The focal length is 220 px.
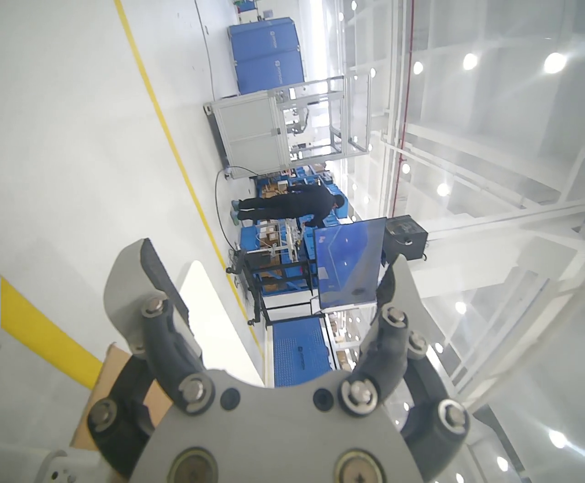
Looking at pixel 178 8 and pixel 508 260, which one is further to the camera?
pixel 508 260

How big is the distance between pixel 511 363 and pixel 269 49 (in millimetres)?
7450

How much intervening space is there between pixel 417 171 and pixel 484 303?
3291 millimetres

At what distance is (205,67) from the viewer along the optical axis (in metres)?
2.74

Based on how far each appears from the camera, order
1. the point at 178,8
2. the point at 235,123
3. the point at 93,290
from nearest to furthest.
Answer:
1. the point at 93,290
2. the point at 178,8
3. the point at 235,123

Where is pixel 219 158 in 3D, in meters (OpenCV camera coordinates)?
(-0.818, -1.192, 2.967)

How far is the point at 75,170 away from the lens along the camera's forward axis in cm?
79.3

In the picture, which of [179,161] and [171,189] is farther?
[179,161]

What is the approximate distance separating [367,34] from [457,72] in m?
2.22

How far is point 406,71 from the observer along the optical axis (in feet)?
14.60

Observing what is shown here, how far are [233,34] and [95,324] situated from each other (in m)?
5.38

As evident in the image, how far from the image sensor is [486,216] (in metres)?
3.99

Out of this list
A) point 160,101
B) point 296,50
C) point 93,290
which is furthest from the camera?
point 296,50

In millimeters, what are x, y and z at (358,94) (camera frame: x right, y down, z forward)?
(1184, -2264, 3203)

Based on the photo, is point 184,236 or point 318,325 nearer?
point 184,236

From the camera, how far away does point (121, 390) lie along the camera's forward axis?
2.72 inches

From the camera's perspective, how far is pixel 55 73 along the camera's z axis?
0.72m

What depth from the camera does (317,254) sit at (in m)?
2.60

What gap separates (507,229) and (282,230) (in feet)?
13.10

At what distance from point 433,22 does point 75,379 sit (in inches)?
254.34

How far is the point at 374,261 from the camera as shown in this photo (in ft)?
8.70

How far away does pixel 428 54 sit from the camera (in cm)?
392.0

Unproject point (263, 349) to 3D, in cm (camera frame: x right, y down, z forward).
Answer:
(-26.8, 179.5, 374.8)
